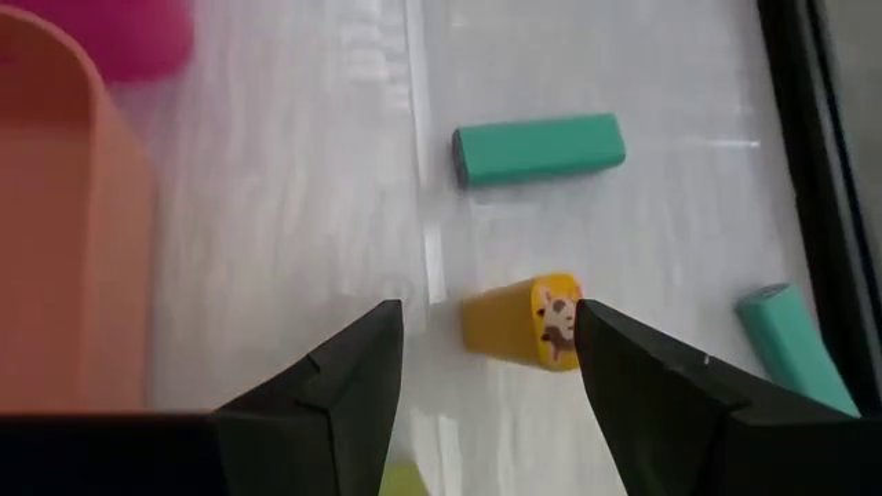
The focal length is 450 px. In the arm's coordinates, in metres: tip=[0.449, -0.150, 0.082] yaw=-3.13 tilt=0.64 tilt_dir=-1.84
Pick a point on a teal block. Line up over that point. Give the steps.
Teal block: at (539, 146)
Where the gripper would land: (425, 341)
Error right in the picture ~ 0.046 m
Error up in the picture ~ 0.082 m
Picture right, in the arm's axes = (cos(yaw), sin(yaw)) = (cos(-3.13), sin(-3.13)) = (-1.000, -0.012)
Picture up, in the arm's axes = (-sin(yaw), cos(yaw)) = (0.012, -1.000)
Move = error right * picture right + error up * picture up = 0.046 * (-1.000, -0.012) + 0.082 * (0.012, -1.000) = (-0.045, -0.083) m
Goal = tip + move = (0.449, -0.150) + (-0.045, -0.083) = (0.404, -0.233) m
Length of the move = sqrt((-0.045)**2 + (-0.083)**2) = 0.094 m
Lined up before the move (within 0.02 m)? 0.094 >= 0.02, so no
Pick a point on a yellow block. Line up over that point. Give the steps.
Yellow block: at (524, 320)
Where the gripper would land: (425, 341)
Error right in the picture ~ 0.017 m
Error up in the picture ~ 0.003 m
Picture right, in the arm's axes = (cos(yaw), sin(yaw)) = (cos(-3.13), sin(-3.13)) = (-1.000, -0.012)
Picture up, in the arm's axes = (-sin(yaw), cos(yaw)) = (0.012, -1.000)
Move = error right * picture right + error up * picture up = 0.017 * (-1.000, -0.012) + 0.003 * (0.012, -1.000) = (-0.017, -0.003) m
Goal = tip + move = (0.449, -0.150) + (-0.017, -0.003) = (0.432, -0.153) m
Length of the move = sqrt((-0.017)**2 + (-0.003)**2) = 0.017 m
Lined up before the move (within 0.02 m)? 0.017 < 0.02, so yes
